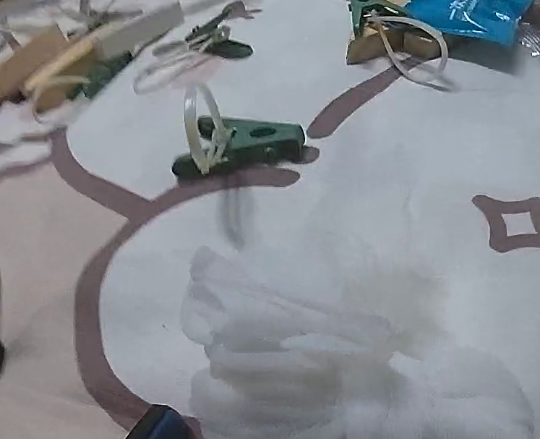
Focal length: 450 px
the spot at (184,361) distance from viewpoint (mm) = 125
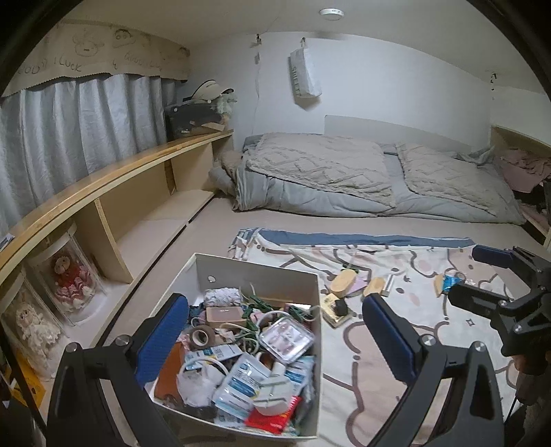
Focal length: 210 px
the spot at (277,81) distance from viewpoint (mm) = 1015
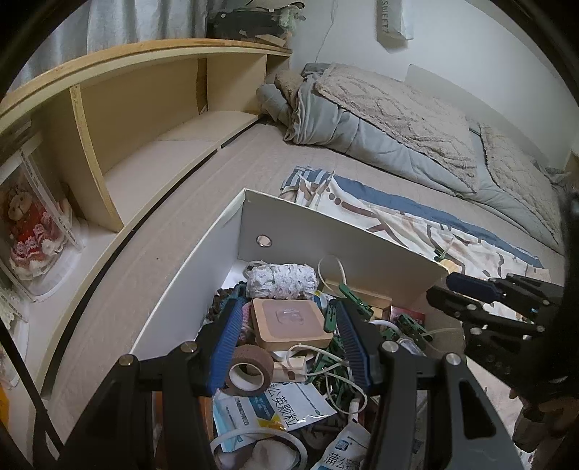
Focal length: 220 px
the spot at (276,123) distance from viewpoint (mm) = 757
